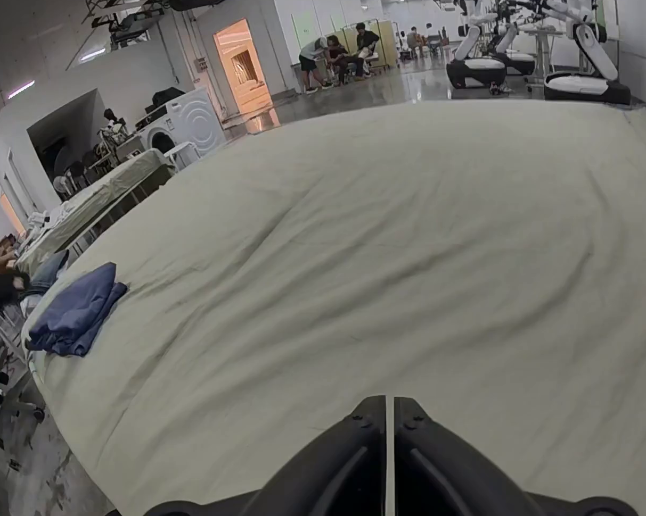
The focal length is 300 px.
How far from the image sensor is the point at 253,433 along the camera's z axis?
20.7cm

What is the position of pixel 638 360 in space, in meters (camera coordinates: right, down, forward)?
(0.225, 0.075, 0.126)

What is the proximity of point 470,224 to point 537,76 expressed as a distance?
4854 mm

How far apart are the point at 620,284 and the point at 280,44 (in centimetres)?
782.7

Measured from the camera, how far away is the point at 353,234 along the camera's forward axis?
36.8 cm

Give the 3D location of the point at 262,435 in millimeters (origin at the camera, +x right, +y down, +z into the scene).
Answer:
(-52, 132, 203)

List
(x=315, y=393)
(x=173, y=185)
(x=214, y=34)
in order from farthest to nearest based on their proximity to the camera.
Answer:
(x=214, y=34) > (x=173, y=185) > (x=315, y=393)

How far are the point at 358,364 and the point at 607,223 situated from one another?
32.1 cm

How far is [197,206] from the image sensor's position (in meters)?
0.677

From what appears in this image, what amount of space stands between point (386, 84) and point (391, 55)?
2425 mm

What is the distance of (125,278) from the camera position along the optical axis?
1.718 ft

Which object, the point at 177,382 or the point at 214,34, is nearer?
the point at 177,382

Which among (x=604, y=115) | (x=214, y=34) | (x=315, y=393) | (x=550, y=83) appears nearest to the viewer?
(x=315, y=393)

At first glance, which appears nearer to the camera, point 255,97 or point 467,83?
point 467,83

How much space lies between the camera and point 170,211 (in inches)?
29.20

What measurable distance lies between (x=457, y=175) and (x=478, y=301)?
0.256 meters

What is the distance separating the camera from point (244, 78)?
7140 millimetres

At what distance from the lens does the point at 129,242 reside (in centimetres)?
69.1

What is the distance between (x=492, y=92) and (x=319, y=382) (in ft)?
11.721

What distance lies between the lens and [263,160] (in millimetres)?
793

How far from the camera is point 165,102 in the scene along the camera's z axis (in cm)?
249.1

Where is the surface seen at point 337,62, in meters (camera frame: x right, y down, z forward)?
(0.132, -4.305, 5.847)

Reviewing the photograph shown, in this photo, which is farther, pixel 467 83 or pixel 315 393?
pixel 467 83
